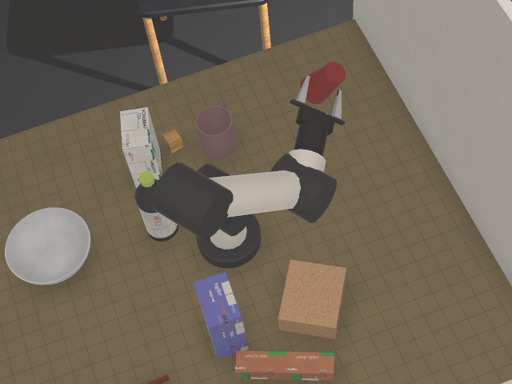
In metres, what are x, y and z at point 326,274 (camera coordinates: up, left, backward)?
(-0.165, -0.143, -1.842)

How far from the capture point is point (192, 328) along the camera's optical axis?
6.118 feet

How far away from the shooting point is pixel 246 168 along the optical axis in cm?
205.8

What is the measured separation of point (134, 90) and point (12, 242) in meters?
1.49

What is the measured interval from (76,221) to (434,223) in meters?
0.77

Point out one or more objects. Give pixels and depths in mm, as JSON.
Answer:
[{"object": "block", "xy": [173, 141], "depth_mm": 2063}]

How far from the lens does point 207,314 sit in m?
1.70

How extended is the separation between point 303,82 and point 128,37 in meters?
1.64

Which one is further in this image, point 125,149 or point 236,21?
point 236,21

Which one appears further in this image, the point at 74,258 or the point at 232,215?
the point at 74,258

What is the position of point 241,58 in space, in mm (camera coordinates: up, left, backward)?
(324, 36, -2224)

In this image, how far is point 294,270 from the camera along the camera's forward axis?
1.85m

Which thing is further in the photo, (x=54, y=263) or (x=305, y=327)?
(x=54, y=263)

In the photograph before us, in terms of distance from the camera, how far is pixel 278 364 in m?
1.77

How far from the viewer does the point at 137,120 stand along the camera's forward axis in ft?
6.38

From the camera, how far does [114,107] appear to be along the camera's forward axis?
2.17 meters

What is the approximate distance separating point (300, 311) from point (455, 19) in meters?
0.63

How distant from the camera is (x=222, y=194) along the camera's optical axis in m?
1.67
